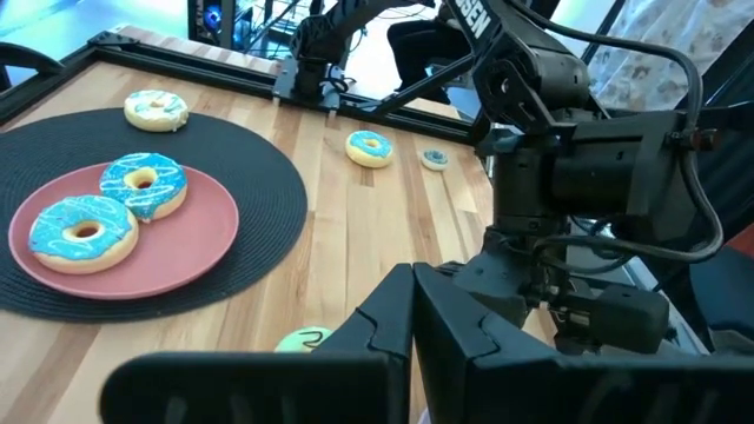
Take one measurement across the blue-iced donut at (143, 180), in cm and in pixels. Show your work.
Physical span ≈ 8.5 cm
Edges: (115, 161), (179, 205)
Apparent span = √((179 − 115)² + (205 − 161)²) = 78 px
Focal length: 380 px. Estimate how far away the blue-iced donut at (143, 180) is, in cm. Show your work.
Distance from the camera = focal length × physical span ÷ apparent span = 380 × 8.5 ÷ 78 = 41.4 cm
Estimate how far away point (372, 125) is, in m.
0.767
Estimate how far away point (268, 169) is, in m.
0.564
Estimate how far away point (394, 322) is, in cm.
7.0
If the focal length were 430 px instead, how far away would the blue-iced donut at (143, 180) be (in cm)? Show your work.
Distance from the camera = focal length × physical span ÷ apparent span = 430 × 8.5 ÷ 78 = 46.9 cm
